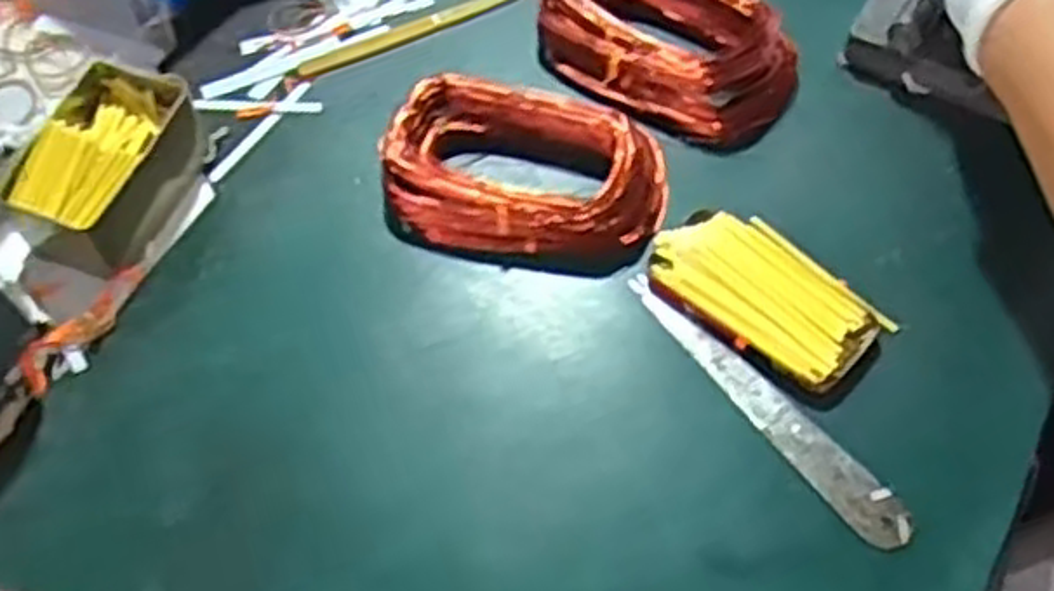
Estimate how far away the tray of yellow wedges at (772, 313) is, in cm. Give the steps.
Opposite edges: (664, 230), (855, 363)
Physical size ≈ 14.9 cm
Size in the image = sqrt((855 - 664)^2 + (363 - 230)^2) = 233 px
Focal length ≈ 1080 px
Distance from the camera = focal length * physical size / size in the image = 1080 * 14.9 / 233 = 69.1 cm
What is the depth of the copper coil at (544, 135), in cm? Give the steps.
Opposite edges: (378, 146), (667, 206)
Physical size ≈ 20.2 cm
Size in the image = sqrt((667 - 378)^2 + (206 - 146)^2) = 295 px
Distance from the camera = focal length * physical size / size in the image = 1080 * 20.2 / 295 = 74.0 cm
